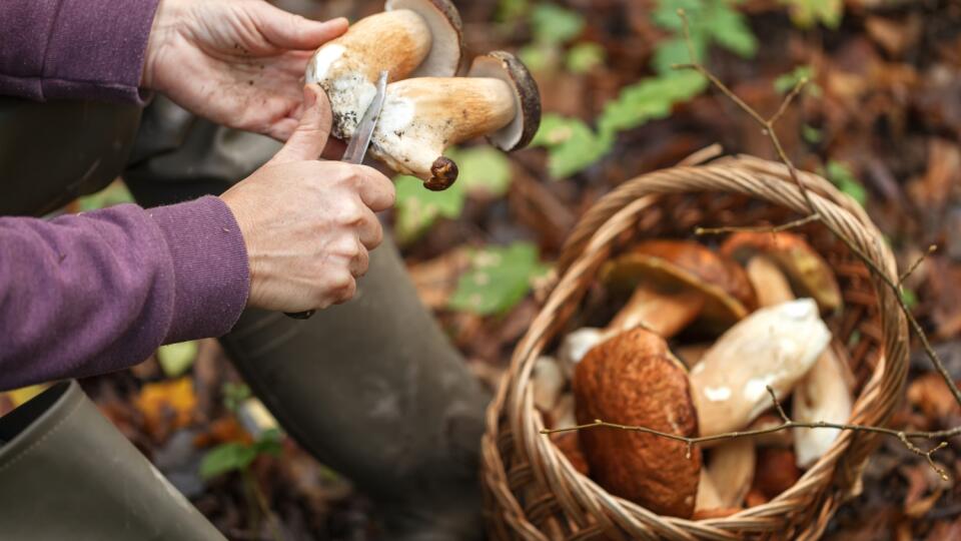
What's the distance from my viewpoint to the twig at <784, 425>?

94.5 centimeters.

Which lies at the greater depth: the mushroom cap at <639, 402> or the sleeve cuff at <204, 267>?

The mushroom cap.

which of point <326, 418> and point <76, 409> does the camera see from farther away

Point <326, 418>.

